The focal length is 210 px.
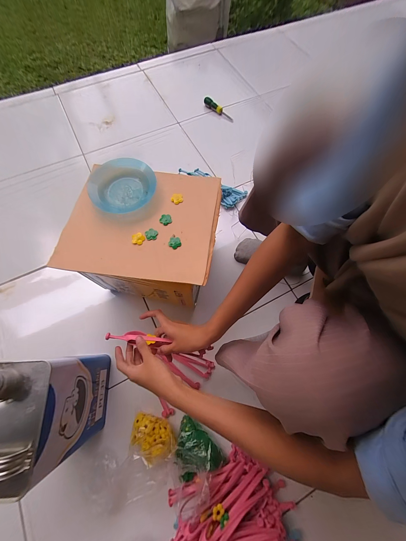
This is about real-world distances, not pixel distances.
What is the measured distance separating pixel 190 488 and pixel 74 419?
0.28 metres

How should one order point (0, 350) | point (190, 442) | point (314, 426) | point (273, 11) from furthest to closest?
1. point (273, 11)
2. point (0, 350)
3. point (190, 442)
4. point (314, 426)

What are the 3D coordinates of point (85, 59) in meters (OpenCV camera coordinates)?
(-0.767, -1.374, 1.358)

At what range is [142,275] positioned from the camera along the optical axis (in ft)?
1.20

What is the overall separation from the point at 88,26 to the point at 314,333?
7.659 feet

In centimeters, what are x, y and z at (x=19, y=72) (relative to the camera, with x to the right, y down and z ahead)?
(-109.5, -118.6, 124.6)

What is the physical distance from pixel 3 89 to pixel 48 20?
0.73 meters

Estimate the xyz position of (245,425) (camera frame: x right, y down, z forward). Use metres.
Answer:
(0.053, 0.194, 0.260)

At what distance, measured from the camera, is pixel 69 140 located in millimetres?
1061

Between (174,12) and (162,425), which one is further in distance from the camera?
(174,12)

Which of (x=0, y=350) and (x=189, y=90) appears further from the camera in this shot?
(x=189, y=90)

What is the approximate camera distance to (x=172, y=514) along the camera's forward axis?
1.482 ft

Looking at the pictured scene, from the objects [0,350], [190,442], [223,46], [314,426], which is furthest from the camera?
[223,46]

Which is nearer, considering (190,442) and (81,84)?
(190,442)

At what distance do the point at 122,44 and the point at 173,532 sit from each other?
230.2 cm

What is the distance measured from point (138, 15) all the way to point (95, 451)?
2.77 m

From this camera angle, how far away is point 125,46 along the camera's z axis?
4.587 ft

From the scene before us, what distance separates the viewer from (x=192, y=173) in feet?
2.40

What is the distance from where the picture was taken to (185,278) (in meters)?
0.36

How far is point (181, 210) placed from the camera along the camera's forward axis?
16.36 inches

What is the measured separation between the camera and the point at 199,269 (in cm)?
36.8

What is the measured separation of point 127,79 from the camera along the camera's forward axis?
3.066 ft

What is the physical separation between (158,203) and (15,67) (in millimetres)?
1739
